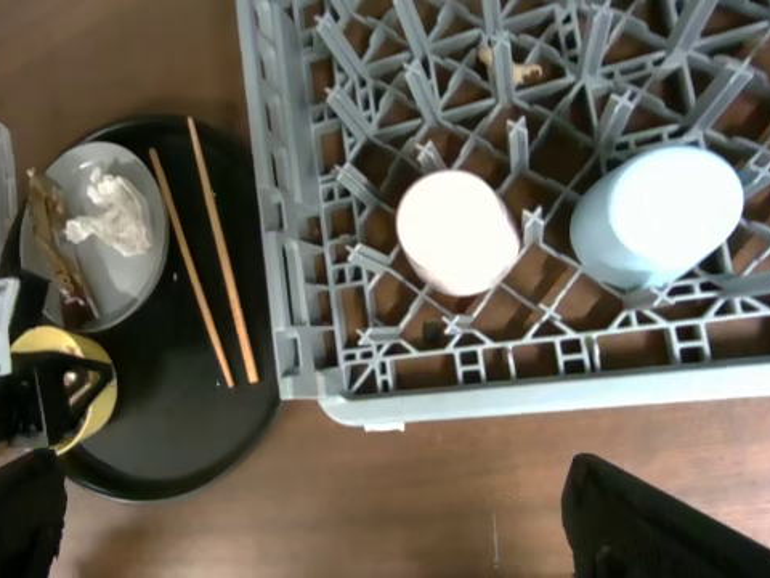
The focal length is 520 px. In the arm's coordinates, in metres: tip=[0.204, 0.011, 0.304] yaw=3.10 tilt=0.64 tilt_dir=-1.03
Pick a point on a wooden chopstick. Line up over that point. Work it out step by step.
Wooden chopstick: pixel (161, 174)
Going straight down, the gripper lands at: (470, 373)
Error right in the image ≈ -0.280 m
Error up in the image ≈ 0.178 m
Image right, in the arm's axes = (cos(yaw), sin(yaw)) = (cos(3.10), sin(3.10)) = (-0.999, 0.042)
Image up, in the arm's axes = (-sin(yaw), cos(yaw)) = (-0.042, -0.999)
Move = error right * image right + error up * image up = -0.280 * (-0.999, 0.042) + 0.178 * (-0.042, -0.999) = (0.272, -0.190) m
Goal = tip + move = (0.204, 0.011) + (0.272, -0.190) = (0.476, -0.179) m
Distance to move = sqrt(0.272^2 + (-0.190)^2) = 0.332 m
Already lined up (within 0.02 m)? 0.332 >= 0.02, so no
